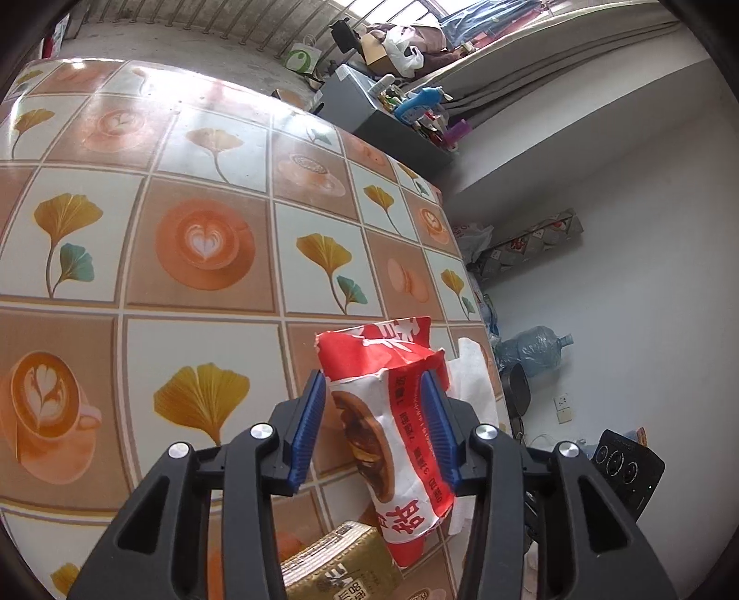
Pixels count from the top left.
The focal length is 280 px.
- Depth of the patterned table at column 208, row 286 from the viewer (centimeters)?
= 15.1
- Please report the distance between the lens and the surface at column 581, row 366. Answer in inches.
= 50.6
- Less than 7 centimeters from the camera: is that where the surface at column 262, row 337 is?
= no
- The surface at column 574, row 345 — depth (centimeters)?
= 132.7
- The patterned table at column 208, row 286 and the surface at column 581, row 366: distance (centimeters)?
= 177.7
